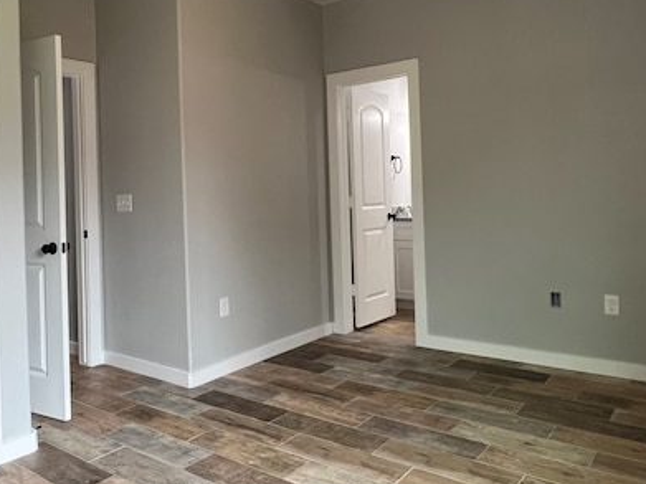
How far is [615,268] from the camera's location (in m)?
3.77

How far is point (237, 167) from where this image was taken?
3.94 m

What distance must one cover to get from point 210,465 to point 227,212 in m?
1.74

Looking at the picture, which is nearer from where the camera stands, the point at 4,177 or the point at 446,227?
the point at 4,177

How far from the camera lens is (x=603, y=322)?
384 centimetres

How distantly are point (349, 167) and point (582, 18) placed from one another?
2058 millimetres

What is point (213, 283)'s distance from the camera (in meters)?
3.79

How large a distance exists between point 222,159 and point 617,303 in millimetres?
2690

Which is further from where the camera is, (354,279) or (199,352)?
(354,279)

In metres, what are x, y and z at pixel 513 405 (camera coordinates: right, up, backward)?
(1.05, -0.90, -3.38)

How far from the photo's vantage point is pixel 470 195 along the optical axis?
4.23m

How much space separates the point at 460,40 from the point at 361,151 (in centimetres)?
133

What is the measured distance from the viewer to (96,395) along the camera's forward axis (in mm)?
3467

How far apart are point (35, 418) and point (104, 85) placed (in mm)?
2267

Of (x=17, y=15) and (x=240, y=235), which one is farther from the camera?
(x=240, y=235)

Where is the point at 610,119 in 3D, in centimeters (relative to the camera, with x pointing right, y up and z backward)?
(180, 78, -369)

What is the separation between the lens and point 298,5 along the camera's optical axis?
14.6 ft

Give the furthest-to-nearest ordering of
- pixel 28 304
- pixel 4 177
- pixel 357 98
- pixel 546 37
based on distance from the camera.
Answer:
pixel 357 98 → pixel 546 37 → pixel 28 304 → pixel 4 177

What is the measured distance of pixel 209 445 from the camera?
112 inches

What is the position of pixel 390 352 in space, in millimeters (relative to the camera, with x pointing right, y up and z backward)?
(491, -814, -4400)

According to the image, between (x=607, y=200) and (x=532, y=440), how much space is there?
1.66m

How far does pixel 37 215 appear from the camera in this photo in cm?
306

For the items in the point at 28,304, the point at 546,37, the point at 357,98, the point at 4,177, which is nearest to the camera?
the point at 4,177
